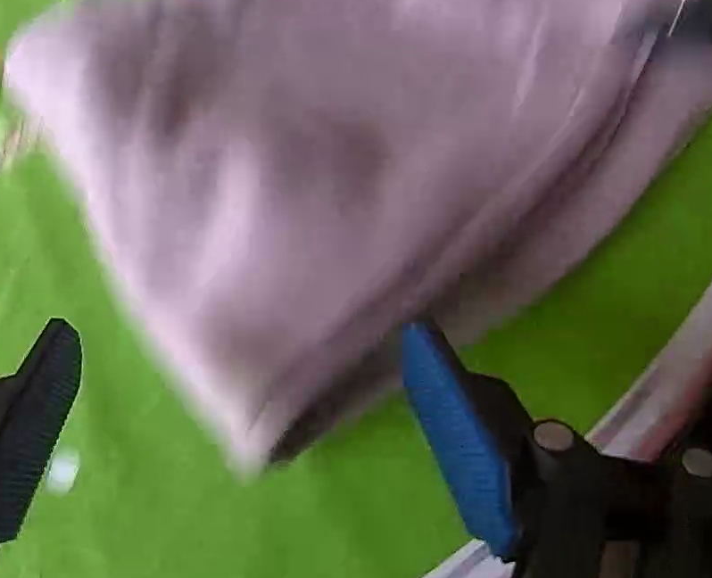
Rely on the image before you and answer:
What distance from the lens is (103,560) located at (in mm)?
131

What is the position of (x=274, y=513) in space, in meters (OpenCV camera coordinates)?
(-0.020, 0.064, 0.147)

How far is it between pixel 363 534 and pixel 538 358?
8.6 cm

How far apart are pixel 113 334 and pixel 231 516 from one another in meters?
0.072

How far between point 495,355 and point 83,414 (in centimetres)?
13.5

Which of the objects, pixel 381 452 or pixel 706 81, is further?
pixel 706 81

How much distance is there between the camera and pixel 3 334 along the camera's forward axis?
0.163m

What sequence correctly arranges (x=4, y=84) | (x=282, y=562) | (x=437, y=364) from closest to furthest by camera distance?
(x=437, y=364)
(x=282, y=562)
(x=4, y=84)

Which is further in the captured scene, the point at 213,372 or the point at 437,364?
the point at 213,372

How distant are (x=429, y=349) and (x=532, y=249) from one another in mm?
118

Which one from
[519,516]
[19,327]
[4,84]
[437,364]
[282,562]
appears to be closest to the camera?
[519,516]

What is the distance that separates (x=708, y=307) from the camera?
0.208m

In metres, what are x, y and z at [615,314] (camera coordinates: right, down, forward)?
(0.103, 0.013, 0.202)

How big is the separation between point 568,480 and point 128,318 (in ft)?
0.487

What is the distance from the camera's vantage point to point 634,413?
17.9cm

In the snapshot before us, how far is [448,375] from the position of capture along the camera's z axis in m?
0.097

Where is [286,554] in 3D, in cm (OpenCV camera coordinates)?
(-1.6, 7.4, 14.1)

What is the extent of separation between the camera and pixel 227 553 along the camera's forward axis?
0.139 m

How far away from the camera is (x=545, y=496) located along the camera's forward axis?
71mm

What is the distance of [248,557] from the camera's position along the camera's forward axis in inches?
5.48

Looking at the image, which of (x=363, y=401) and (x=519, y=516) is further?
(x=363, y=401)

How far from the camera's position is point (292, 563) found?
14.0 centimetres

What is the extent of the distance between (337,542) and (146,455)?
2.39 inches
